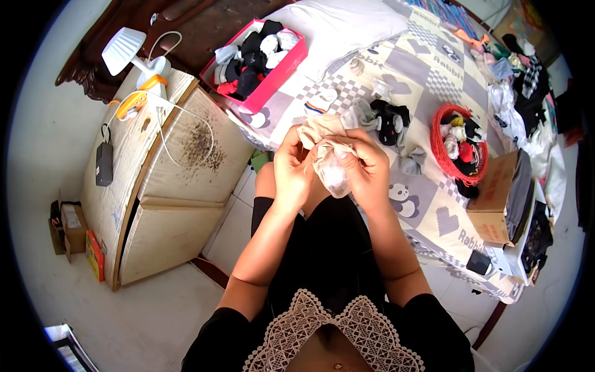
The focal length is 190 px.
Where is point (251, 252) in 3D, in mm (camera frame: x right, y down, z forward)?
(-86, 125, 324)

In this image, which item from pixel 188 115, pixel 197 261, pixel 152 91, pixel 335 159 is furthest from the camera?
pixel 197 261

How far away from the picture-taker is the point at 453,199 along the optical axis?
0.510 metres

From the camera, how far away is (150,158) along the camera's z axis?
37.9 cm

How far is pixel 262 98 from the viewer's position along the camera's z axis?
1.896 ft

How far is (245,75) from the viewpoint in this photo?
46.4 cm

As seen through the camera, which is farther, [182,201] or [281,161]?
[182,201]

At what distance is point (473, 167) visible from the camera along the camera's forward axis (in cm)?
42.9

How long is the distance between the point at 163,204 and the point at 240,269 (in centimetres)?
37.2

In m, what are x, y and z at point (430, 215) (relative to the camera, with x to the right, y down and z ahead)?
(0.436, 0.106, 0.516)

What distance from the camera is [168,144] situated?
1.391 ft

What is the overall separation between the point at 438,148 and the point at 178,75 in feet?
2.563

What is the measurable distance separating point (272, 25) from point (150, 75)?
420mm

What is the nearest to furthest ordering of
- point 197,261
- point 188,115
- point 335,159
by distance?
point 335,159 < point 188,115 < point 197,261

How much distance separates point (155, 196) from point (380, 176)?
22.53 inches

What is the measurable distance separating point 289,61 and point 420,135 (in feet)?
1.643

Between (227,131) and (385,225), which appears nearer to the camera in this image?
(385,225)

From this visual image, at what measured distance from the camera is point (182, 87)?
0.373m

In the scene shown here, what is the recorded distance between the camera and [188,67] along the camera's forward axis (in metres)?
0.527

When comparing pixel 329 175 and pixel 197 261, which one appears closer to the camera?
pixel 329 175

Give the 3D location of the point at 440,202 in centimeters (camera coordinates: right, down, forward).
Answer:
(48.1, 6.4, 51.3)

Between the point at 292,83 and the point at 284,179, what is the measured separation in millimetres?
476

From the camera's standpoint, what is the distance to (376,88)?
1.823 ft
